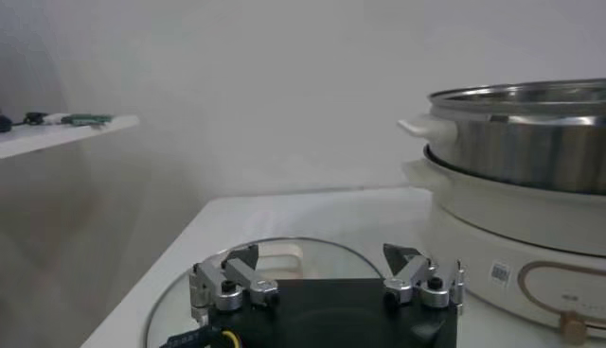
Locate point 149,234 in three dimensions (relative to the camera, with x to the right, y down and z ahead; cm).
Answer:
(-39.2, 14.3, 77.4)

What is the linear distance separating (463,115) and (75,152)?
801mm

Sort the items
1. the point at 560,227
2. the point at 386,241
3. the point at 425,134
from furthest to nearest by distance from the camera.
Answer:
the point at 386,241
the point at 425,134
the point at 560,227

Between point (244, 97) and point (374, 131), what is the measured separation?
287mm

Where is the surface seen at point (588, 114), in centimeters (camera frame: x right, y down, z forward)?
(20.9, -4.6, 22.8)

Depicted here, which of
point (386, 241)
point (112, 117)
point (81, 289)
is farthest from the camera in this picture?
point (81, 289)

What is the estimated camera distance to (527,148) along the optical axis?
10.11 inches

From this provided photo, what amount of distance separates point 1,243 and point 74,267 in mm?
185

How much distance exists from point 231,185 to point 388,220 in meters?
0.37

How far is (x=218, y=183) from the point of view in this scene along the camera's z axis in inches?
28.53

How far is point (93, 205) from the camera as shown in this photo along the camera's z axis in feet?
2.48

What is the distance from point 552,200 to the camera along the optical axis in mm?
254

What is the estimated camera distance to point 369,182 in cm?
70.7

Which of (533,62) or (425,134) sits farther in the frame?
(533,62)

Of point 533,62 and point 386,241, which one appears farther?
point 533,62

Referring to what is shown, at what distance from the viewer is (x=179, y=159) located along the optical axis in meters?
0.71

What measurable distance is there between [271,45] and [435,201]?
1.466ft

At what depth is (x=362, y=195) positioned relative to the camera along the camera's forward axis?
679 millimetres

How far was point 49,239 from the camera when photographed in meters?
0.79

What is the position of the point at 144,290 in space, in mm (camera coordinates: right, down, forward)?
(-217, 153, 415)

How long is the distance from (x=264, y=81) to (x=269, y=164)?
178mm

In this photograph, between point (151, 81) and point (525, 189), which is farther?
point (151, 81)

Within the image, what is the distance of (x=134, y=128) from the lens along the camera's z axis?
27.15 inches
